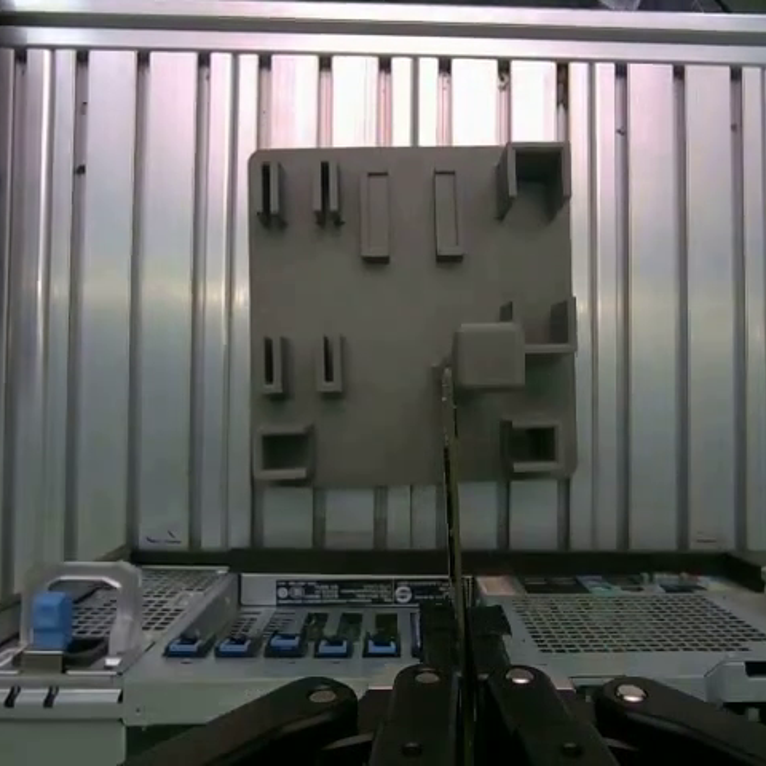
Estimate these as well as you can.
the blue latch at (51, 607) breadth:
1.4 cm.
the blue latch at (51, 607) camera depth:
24.1 cm.
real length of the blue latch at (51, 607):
2.2 cm.
